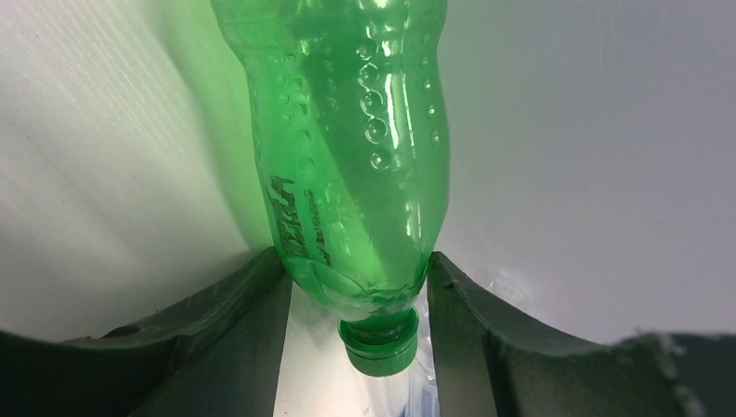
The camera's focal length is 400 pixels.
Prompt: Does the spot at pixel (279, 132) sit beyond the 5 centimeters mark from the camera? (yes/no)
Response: Yes

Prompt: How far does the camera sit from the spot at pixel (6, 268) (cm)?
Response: Approximately 8.3 centimeters

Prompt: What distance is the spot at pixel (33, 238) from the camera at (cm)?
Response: Approximately 8.6 centimeters

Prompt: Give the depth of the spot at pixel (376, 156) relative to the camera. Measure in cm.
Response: Approximately 10.1 centimeters

